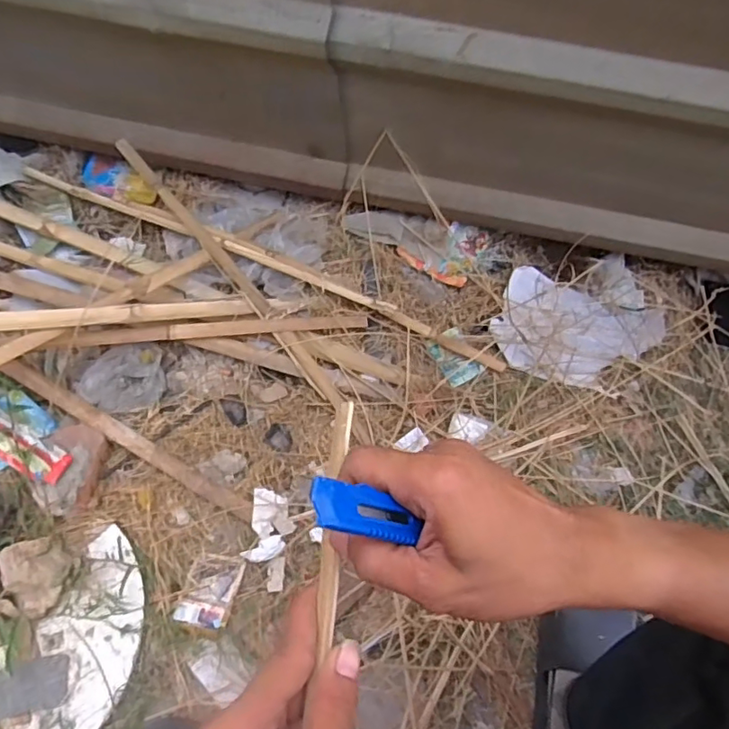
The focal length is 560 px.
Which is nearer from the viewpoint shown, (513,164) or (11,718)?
(11,718)

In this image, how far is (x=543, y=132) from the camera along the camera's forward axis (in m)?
0.910

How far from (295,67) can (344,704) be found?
81.6 cm

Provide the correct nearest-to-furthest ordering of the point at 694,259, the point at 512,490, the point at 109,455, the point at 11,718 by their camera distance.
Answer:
the point at 512,490
the point at 11,718
the point at 109,455
the point at 694,259

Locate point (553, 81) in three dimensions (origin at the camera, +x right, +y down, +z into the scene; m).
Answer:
(0.252, -0.372, 0.735)

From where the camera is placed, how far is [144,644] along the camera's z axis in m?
0.737

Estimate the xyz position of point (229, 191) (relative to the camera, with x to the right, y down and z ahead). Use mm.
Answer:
(-244, -319, 1077)

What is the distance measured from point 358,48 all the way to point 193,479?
2.116 feet

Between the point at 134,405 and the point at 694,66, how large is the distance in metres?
0.895

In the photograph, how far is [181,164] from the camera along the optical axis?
1065mm

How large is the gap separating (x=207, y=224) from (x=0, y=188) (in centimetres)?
38.1

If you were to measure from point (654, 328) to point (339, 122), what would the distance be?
2.009 feet

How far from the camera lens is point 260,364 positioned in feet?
2.974

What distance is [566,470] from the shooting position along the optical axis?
0.833m

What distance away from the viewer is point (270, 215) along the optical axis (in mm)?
1031

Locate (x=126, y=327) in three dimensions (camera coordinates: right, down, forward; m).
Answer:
(-0.368, -0.056, 0.912)

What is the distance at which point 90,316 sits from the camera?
2.773ft

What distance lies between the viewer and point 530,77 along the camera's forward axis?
740mm

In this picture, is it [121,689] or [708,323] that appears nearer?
[121,689]

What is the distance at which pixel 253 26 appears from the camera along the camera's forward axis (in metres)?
0.796

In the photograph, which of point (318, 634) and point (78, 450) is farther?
point (78, 450)

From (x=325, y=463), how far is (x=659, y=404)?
52.6 centimetres

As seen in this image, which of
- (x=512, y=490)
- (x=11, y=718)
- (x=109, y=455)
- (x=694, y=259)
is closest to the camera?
(x=512, y=490)
